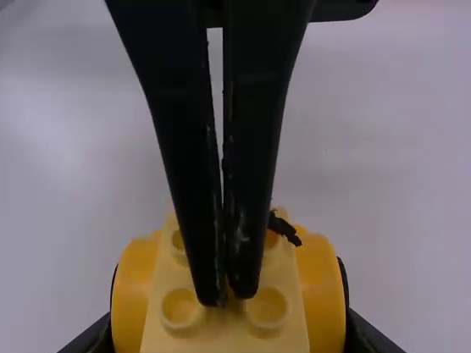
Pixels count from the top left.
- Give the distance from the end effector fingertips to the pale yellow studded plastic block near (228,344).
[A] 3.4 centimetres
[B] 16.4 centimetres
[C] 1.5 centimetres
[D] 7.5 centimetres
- [A] 3.4 centimetres
